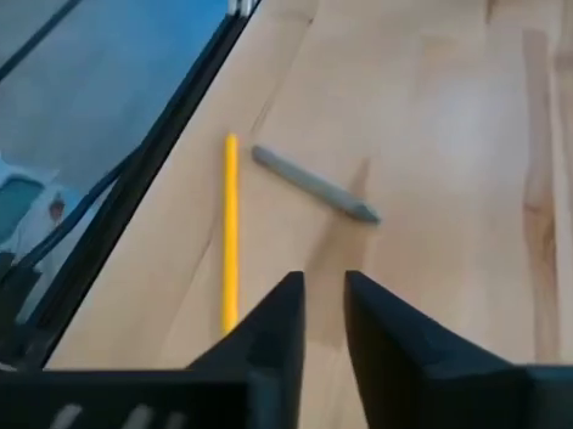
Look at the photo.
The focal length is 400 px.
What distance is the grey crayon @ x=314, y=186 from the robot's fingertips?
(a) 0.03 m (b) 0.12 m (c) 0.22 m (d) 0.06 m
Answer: b
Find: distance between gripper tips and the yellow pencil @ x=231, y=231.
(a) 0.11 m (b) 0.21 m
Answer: a
